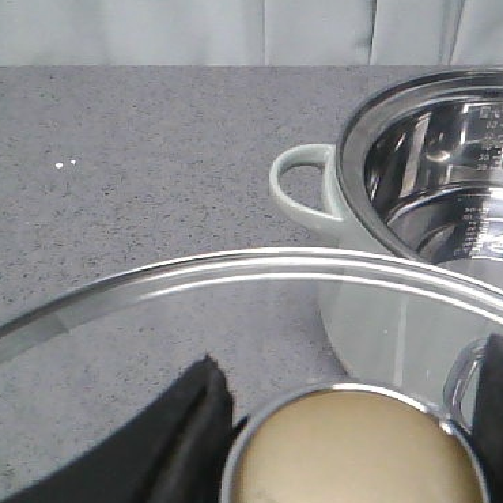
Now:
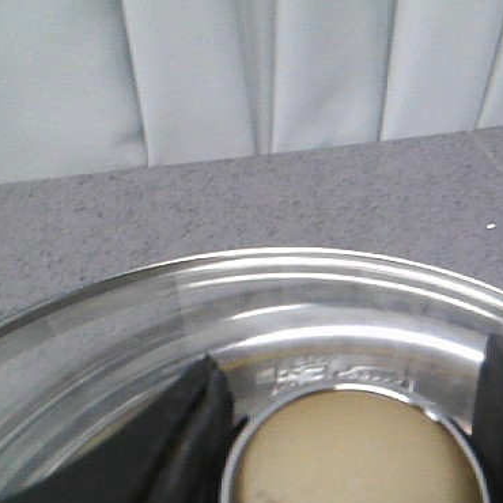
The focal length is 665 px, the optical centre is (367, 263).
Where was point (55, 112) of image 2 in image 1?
[323, 16]
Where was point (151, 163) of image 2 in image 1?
[372, 62]
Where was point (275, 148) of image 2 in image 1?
[454, 60]
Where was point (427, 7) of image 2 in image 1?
out of view
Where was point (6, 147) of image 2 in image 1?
[289, 38]
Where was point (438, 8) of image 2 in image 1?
out of view
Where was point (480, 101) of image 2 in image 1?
out of view
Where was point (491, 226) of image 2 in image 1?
out of view
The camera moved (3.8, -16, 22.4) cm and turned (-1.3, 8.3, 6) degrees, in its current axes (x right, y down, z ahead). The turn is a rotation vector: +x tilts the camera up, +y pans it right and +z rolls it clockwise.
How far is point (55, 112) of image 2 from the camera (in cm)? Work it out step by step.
In image 1: (323, 16)
Lens distortion: small
With the camera's turn undone = (323, 16) rotated by (1.3, -8.3, -6) degrees = (196, 4)
Shift in x = 196 - 55 = 141 px
Pixels from centre = 196 - 367 = -171 px
Depth = (focal length · move right - pixels from centre · move ahead) / shift = (665 · 3.8 - (-171) · 22.4) / 141 = (2527 - (-3830.4)) / 141 = 6357.4 / 141 = 45.1 cm
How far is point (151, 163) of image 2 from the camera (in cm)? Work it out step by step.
In image 1: (372, 62)
Lens distortion: small
With the camera's turn undone = (372, 62) rotated by (1.3, -8.3, -6) degrees = (253, 49)
Shift in y = 49 - 163 = -114 px
Pixels from centre = 49 - 263 = -214 px
Depth = (focal length · move down - pixels from centre · move ahead) / shift = (665 · (-16) - (-214) · 22.4) / (-114) = (-10640 - (-4793.6)) / (-114) = -5846.4 / (-114) = 51.3 cm
